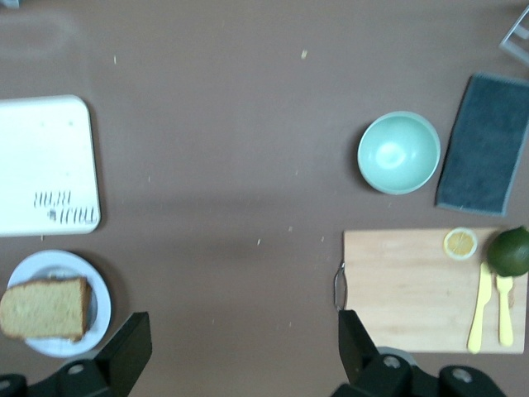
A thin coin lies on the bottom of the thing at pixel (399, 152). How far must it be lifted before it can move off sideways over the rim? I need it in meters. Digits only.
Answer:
0.043
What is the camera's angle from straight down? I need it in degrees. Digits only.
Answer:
8
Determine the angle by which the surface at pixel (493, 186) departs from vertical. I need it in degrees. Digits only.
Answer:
89
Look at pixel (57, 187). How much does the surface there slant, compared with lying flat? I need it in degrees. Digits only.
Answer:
0
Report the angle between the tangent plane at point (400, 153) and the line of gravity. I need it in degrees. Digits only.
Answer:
76
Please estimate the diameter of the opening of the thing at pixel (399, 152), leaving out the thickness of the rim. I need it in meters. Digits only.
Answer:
0.125
